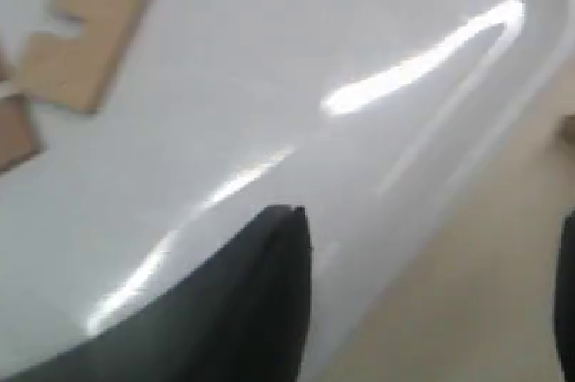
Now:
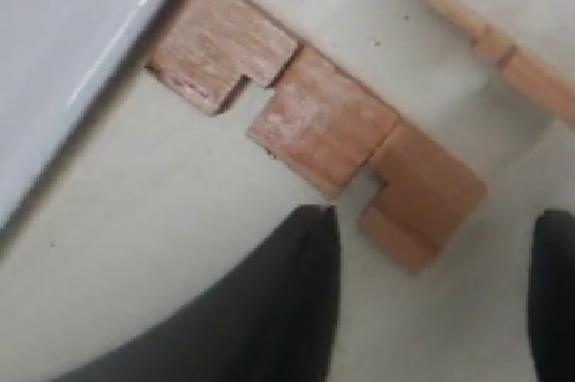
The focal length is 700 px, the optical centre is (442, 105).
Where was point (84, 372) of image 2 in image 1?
on the gripper
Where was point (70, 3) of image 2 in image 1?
[466, 98]
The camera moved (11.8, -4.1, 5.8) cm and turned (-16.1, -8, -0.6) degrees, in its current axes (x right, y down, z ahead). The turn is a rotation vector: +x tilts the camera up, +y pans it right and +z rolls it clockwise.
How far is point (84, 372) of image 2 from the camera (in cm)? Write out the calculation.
Same point in image 1: it moves with the camera, so can't triangulate
Estimated depth ≈ 6.7 cm
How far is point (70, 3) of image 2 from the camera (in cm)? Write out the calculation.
Same point in image 1: (466, 98)
Lens distortion: small
Without the rotation = (466, 98) rotated by (16.1, 8, 0.6) degrees = (570, -106)
Shift in x = 570 − 70 = 500 px
Pixels from centre = 570 − 442 = 128 px
Depth = (focal length × move right − pixels from centre × move ahead) ÷ shift = (700 × 11.8 − 128 × 5.8) ÷ 500 = (8260 − 742.4) ÷ 500 = 7517.6 ÷ 500 = 15.0 cm
